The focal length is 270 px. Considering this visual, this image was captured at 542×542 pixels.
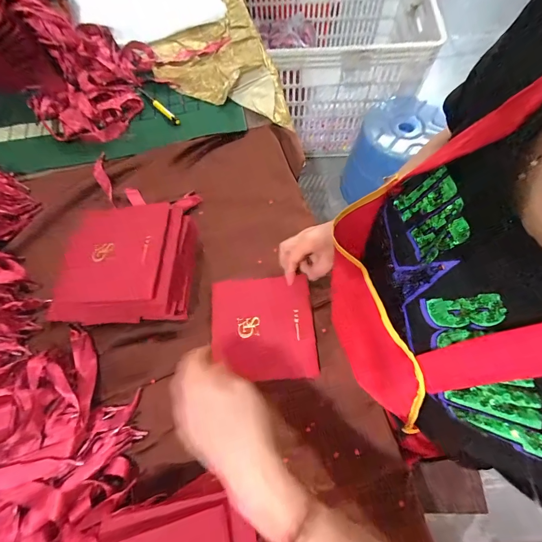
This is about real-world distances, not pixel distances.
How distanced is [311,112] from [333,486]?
3.388 feet

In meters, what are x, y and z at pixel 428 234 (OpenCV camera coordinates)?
(0.121, -0.028, 0.211)

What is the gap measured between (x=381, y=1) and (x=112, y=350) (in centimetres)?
146.4

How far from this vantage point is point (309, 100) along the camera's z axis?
36.32 inches

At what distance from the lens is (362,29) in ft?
3.695

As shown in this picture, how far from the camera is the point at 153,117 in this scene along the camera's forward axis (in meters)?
0.534

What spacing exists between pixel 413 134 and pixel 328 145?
38.5 centimetres

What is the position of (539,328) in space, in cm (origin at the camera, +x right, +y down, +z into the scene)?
(13.4, 2.9, 13.6)

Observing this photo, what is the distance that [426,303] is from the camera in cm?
19.8

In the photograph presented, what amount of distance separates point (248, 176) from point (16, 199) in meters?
0.402

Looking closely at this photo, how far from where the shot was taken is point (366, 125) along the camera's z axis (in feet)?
2.826

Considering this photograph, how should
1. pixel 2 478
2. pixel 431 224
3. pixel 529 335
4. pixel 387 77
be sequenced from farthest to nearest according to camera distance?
pixel 387 77
pixel 2 478
pixel 431 224
pixel 529 335

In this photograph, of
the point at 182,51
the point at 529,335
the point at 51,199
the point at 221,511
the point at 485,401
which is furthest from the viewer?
the point at 182,51

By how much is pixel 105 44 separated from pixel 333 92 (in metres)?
0.649

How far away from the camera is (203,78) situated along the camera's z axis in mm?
547

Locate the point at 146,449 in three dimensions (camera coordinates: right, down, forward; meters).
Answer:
(-0.155, 0.222, 0.341)

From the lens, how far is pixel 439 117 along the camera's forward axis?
0.793 meters

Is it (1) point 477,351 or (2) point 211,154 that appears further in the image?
(2) point 211,154

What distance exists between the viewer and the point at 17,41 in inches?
20.32

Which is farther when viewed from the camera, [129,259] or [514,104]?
[129,259]

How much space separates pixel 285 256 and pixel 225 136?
11.01 inches

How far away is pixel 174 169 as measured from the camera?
1.654ft

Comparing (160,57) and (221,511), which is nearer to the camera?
(221,511)
